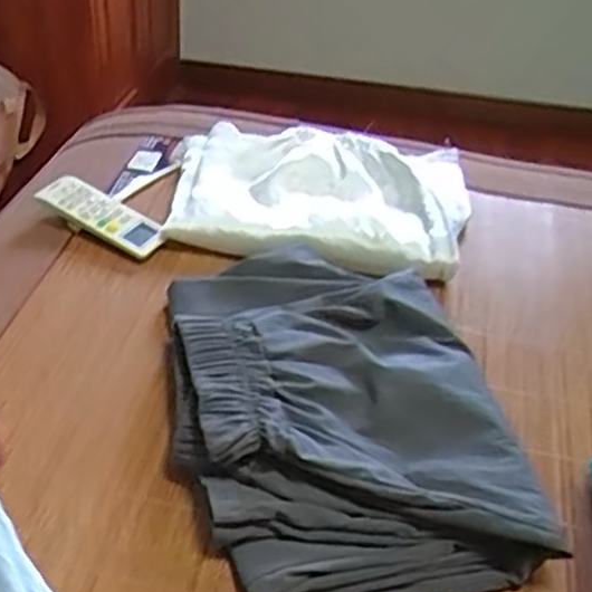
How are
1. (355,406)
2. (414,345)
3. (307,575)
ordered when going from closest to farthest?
(307,575), (355,406), (414,345)

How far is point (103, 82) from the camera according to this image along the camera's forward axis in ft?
5.88

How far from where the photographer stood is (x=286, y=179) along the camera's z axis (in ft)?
2.49

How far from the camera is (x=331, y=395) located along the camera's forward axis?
0.55 meters

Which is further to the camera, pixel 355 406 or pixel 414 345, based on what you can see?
pixel 414 345

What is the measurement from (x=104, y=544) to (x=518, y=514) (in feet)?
0.82

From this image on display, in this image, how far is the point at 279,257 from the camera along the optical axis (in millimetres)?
675

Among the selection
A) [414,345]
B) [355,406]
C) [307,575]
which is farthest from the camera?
[414,345]

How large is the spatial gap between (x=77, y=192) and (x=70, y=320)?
0.15 m

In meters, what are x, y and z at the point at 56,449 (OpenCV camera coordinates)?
(-0.167, 0.107, 0.527)

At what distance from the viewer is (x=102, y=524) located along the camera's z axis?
48.1 cm

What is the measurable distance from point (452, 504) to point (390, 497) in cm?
3.6

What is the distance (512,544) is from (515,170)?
0.54 m

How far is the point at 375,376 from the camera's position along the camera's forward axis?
1.844 ft

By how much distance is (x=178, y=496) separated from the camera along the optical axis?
0.50 m

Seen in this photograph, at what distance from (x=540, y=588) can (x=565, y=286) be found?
1.084 ft

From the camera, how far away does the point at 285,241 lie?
27.07 inches

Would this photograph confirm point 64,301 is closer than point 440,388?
No

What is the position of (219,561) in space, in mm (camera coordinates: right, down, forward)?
(-46, 161, 464)

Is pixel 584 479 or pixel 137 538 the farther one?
pixel 584 479

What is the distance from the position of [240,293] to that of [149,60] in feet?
4.64

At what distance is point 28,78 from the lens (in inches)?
67.65

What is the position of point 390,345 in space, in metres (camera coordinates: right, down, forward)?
(0.070, 0.038, 0.607)
